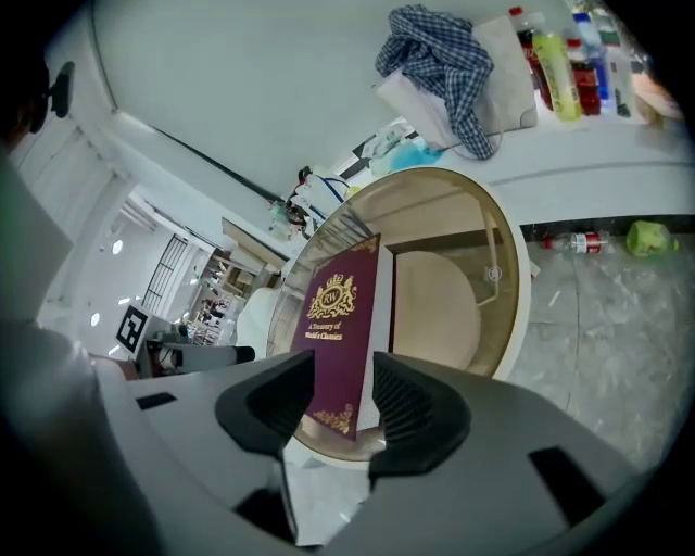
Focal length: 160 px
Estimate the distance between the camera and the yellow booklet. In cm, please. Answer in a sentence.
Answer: There isn't a yellow booklet in this view.
